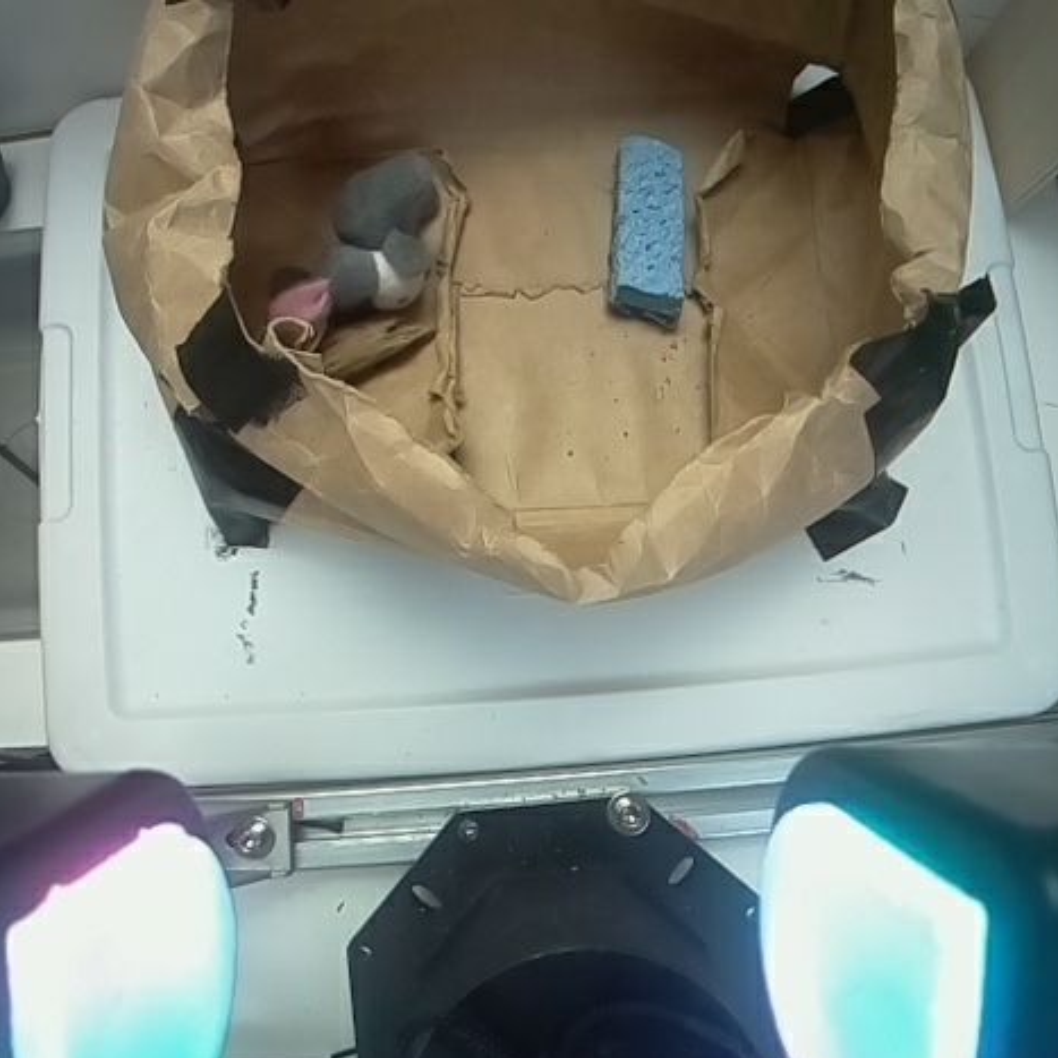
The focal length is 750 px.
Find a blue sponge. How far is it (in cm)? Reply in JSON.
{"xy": [646, 254], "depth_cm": 27.6}
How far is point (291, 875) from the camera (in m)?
0.283
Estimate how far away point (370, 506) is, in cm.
18.3
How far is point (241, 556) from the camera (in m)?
0.296
